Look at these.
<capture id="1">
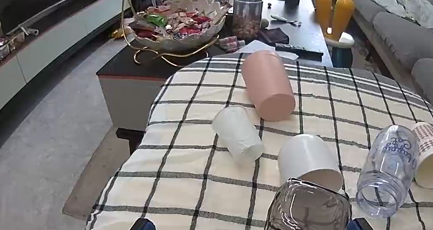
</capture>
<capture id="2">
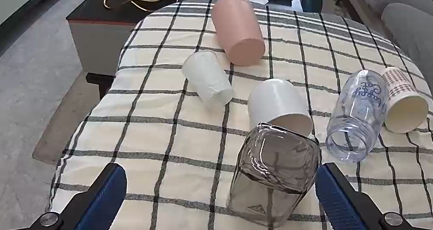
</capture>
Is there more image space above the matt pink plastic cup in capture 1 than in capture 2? yes
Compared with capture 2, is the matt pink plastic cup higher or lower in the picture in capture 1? lower
